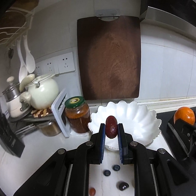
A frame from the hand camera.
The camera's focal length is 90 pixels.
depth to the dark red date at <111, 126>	11.4 cm.
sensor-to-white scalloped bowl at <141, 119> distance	41.8 cm.
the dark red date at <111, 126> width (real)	1.6 cm.
